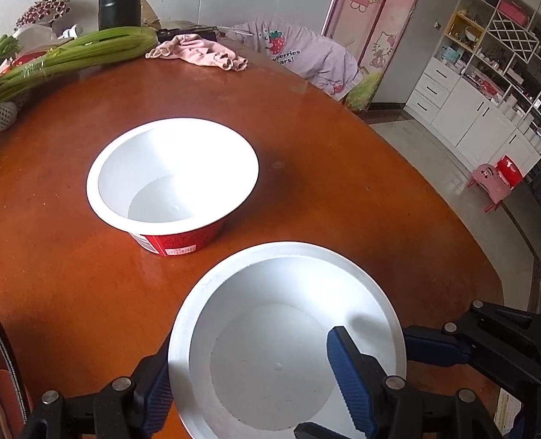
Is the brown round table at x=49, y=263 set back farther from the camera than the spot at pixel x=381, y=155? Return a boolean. False
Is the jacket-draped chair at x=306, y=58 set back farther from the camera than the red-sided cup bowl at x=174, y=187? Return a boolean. True
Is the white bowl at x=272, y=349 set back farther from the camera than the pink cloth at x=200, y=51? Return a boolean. False
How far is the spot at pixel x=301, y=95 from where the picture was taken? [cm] Approximately 37.3 centimeters
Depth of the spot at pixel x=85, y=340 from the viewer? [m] Approximately 0.122 meters
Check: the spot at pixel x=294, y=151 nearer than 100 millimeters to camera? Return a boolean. False
